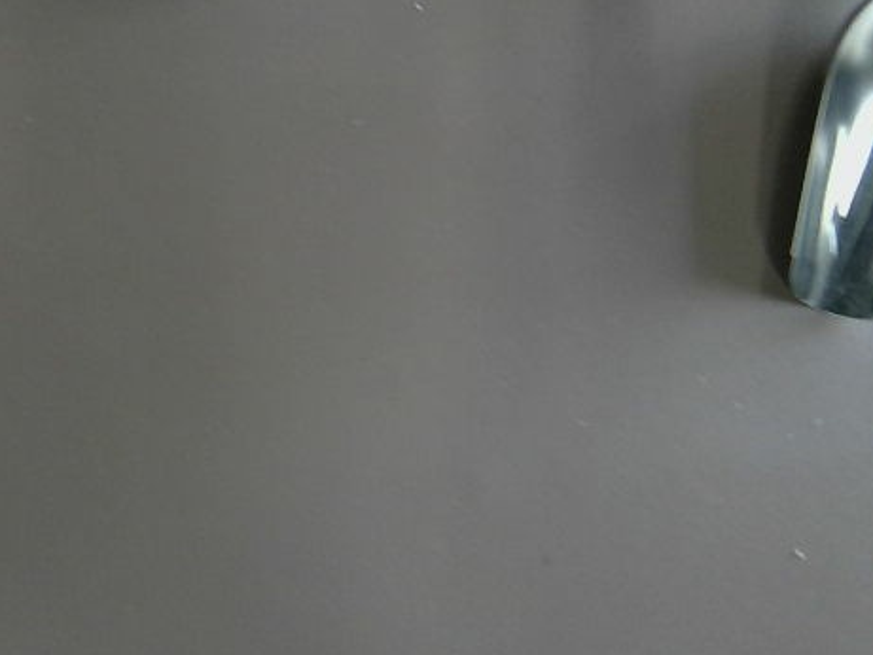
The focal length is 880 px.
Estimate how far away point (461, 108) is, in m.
0.375
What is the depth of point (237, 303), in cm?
36.2
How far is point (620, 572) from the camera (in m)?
0.360
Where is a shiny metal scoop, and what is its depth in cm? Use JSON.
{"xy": [862, 239], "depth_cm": 35.9}
